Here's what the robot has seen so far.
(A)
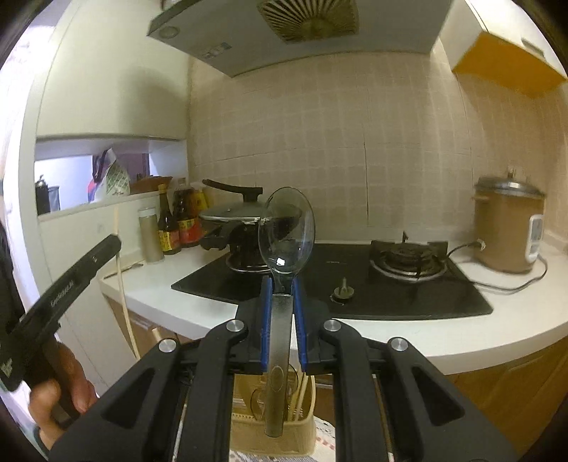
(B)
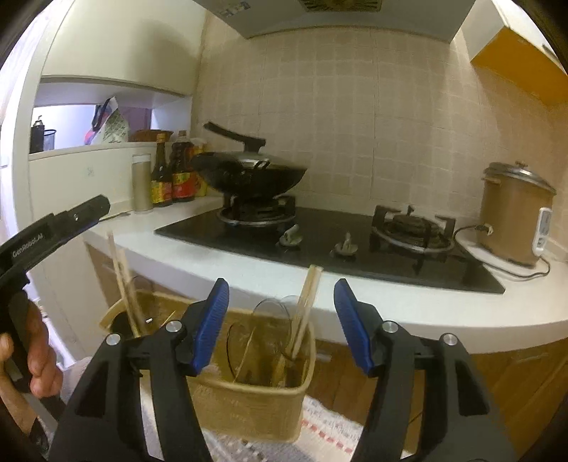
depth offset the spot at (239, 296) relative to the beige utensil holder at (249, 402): 16.1 cm.
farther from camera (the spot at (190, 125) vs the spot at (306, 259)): The spot at (190, 125).
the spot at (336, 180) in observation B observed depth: 76.8 cm.
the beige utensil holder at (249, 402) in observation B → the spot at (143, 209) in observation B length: 70.5 cm.
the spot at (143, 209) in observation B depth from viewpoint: 62.4 cm.
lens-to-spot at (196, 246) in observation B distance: 39.1 cm.
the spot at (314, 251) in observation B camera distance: 38.4 cm.
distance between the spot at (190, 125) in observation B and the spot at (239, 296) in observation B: 93.3 cm.
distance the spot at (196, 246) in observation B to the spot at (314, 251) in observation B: 22.0 cm.
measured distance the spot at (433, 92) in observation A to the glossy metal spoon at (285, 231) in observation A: 89.6 cm.
